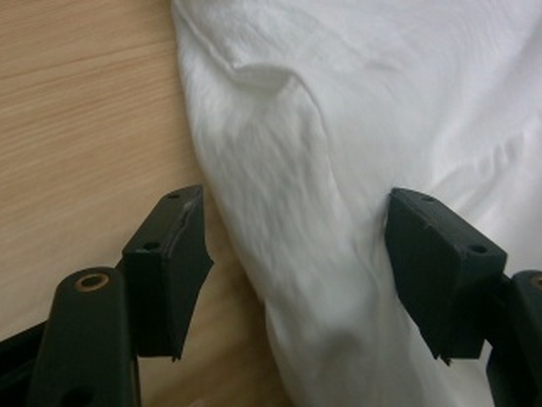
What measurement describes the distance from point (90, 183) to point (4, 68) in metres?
0.070

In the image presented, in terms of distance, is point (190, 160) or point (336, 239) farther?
point (190, 160)

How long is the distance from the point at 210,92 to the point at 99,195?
0.179 feet

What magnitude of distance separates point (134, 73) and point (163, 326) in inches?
4.91

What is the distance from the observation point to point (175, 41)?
0.170m

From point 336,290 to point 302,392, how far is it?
2.6 centimetres

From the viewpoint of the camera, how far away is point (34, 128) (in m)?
0.140

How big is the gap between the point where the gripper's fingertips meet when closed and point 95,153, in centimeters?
8.2

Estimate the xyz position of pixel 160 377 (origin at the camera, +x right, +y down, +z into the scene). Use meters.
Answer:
(-0.033, 0.051, 0.107)

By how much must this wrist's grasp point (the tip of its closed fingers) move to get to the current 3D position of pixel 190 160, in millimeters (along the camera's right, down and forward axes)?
(-38, -24, 29)

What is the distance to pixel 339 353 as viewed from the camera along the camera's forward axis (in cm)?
8.8

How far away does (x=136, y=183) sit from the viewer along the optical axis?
0.135 m

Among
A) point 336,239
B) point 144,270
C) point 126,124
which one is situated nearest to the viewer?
point 144,270

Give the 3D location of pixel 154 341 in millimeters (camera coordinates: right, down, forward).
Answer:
(-23, 27, 72)

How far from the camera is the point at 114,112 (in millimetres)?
147

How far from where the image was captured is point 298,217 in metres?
0.099

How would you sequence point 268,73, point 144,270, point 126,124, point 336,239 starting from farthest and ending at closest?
point 126,124 > point 268,73 > point 336,239 > point 144,270

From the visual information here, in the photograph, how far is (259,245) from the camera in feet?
0.323

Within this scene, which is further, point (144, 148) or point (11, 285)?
point (144, 148)

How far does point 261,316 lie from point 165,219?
0.054 metres

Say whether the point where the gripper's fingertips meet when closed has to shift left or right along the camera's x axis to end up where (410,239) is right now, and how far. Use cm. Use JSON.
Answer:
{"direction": "right", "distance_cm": 2.5}

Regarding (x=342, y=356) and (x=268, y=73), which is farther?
(x=268, y=73)

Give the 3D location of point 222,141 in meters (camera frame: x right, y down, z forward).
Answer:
(-0.015, -0.019, 0.114)

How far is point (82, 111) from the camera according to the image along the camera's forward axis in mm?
146

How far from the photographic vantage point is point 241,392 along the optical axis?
10.8 cm

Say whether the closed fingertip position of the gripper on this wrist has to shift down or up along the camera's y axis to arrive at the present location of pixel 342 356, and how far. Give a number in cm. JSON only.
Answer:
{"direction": "down", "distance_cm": 2.9}
